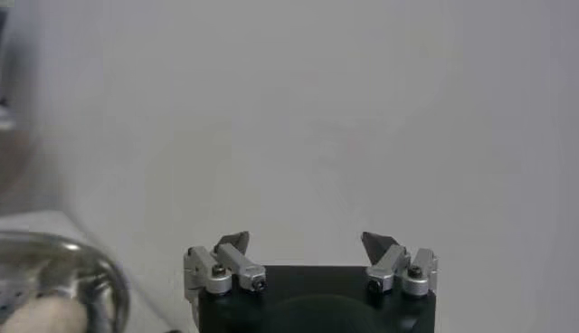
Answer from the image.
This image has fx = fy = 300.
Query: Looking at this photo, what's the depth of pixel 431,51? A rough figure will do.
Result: 31 cm
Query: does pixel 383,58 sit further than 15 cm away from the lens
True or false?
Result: True
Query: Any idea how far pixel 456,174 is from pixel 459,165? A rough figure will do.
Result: 1 cm
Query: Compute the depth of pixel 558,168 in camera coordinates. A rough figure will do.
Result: 25 cm
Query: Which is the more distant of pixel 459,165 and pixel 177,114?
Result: Pixel 177,114
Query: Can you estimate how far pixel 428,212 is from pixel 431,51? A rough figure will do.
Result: 17 cm
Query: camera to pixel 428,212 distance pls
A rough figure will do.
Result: 31 cm
